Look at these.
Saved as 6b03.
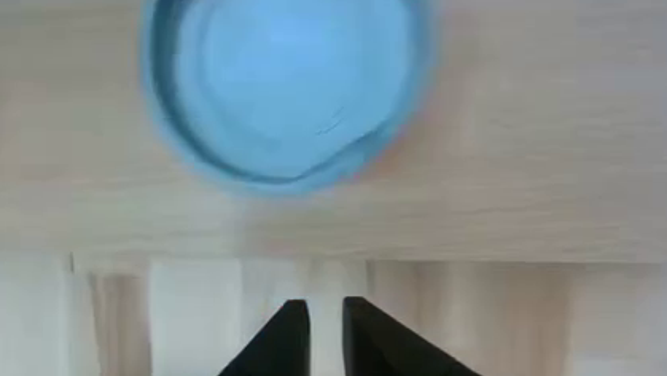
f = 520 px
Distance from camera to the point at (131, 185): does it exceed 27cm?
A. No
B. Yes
A
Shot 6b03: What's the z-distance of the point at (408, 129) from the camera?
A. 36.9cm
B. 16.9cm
B
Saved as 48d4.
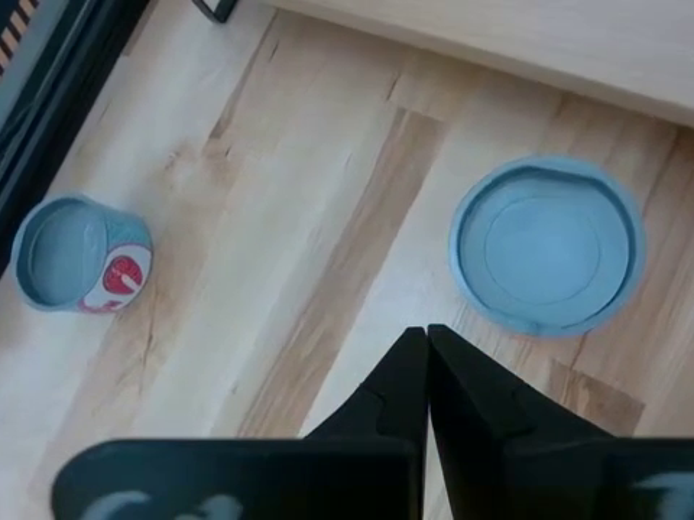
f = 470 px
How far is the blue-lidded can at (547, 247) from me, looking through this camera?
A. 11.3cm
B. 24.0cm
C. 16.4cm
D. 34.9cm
C
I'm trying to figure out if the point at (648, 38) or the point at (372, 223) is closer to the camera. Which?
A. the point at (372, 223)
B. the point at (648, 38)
B
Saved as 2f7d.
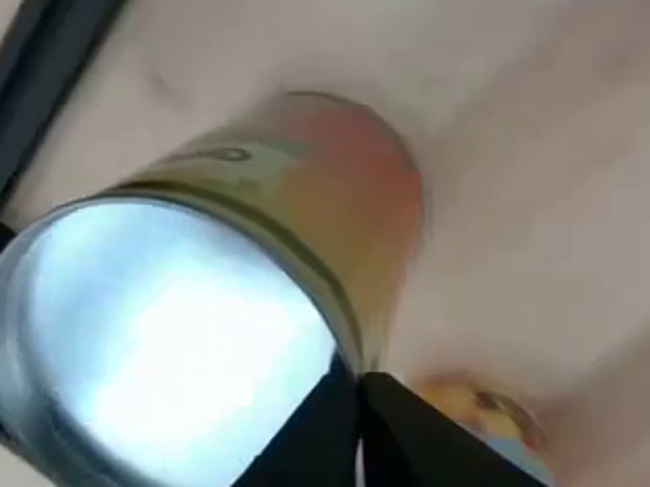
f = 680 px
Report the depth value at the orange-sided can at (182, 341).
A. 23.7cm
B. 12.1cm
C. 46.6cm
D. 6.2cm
B
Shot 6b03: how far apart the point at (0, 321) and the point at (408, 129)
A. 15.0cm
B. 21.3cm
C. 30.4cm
B
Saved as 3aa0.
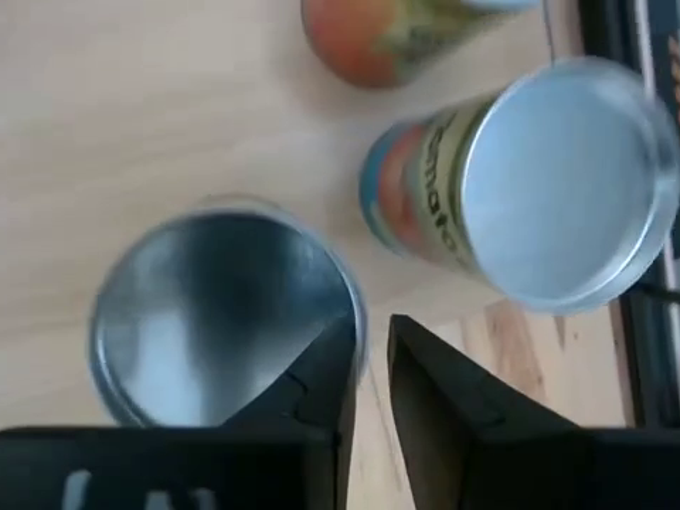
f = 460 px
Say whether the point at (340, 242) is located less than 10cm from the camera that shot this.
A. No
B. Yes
A
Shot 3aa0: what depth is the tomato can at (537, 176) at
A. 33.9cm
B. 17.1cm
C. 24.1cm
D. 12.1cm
D
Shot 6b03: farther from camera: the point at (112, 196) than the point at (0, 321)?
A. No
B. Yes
A
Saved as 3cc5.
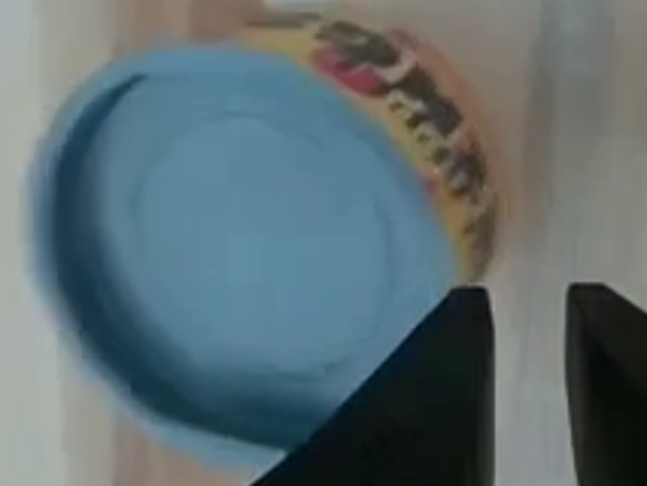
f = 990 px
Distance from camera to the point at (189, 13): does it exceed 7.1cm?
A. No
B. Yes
B
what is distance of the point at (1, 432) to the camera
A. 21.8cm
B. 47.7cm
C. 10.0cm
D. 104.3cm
A
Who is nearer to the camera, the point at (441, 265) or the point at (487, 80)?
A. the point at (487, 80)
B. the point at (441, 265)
B
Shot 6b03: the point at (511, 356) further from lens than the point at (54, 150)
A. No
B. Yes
B
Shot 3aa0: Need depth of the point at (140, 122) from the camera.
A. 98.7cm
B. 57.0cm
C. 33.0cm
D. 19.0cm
D
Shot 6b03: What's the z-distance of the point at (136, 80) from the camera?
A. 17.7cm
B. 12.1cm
A
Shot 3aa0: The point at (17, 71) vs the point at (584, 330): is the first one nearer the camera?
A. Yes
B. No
A
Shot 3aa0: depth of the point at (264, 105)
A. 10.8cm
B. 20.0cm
B
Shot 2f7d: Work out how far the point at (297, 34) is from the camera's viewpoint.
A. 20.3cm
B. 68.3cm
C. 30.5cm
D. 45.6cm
A
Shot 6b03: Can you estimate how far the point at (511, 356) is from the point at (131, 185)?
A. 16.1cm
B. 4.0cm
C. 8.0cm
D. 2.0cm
A
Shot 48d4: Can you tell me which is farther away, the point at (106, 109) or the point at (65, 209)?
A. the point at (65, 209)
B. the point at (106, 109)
B
